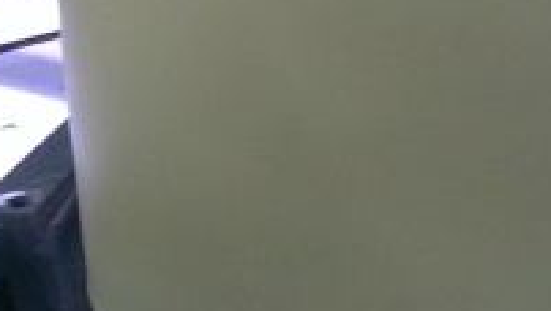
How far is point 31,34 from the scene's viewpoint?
468 millimetres

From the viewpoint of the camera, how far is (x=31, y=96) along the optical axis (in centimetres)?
33.1

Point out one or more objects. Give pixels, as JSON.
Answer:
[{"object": "green wall", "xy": [396, 64]}]

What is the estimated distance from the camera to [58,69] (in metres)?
0.376

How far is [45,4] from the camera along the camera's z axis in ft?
1.889

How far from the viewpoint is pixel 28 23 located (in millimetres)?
501
